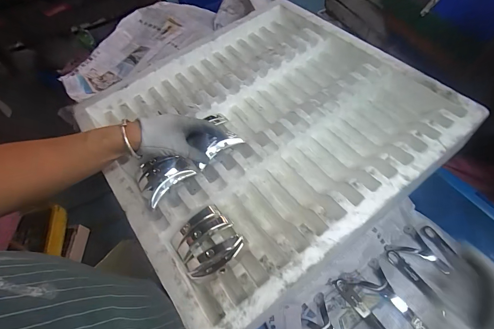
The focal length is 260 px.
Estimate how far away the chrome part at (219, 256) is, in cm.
37.0
